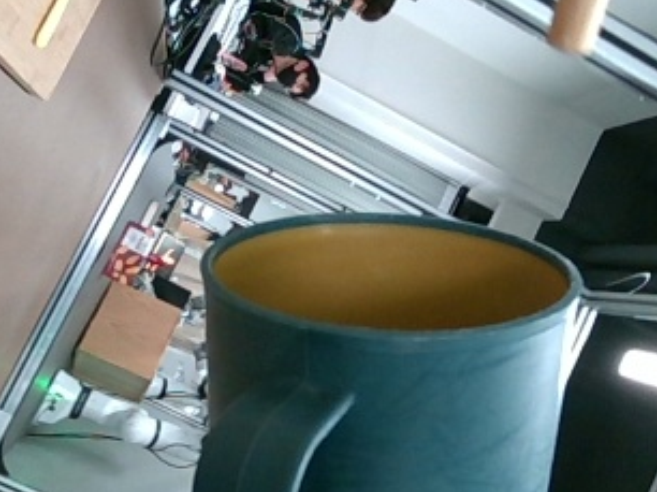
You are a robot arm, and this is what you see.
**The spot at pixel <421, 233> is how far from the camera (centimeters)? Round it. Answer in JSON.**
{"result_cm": 22}

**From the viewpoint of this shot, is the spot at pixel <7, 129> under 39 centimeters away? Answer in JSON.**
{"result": false}

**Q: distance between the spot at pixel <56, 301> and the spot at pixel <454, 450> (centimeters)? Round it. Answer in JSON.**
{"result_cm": 224}

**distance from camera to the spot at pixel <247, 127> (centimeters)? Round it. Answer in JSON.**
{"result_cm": 192}

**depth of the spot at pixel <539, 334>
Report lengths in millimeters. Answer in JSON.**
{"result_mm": 155}

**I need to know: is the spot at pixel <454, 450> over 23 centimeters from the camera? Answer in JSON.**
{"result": false}

